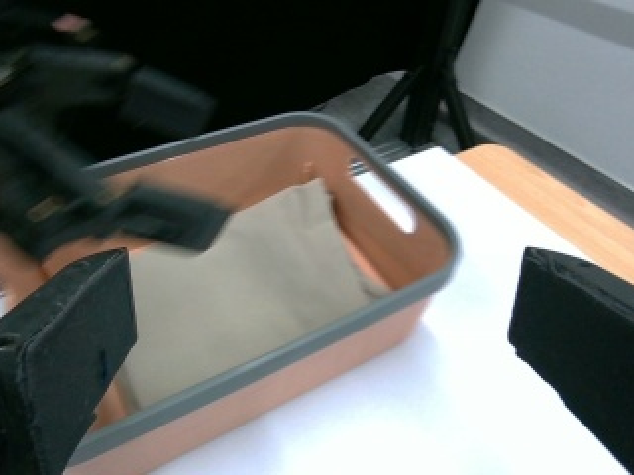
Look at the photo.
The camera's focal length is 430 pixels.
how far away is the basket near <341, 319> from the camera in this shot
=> Looks like 22.2 centimetres.
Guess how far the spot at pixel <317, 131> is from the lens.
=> Somewhere near 36.3 centimetres.
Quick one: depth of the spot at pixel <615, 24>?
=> About 119.0 centimetres from the camera.
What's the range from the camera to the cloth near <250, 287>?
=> About 29.8 centimetres.
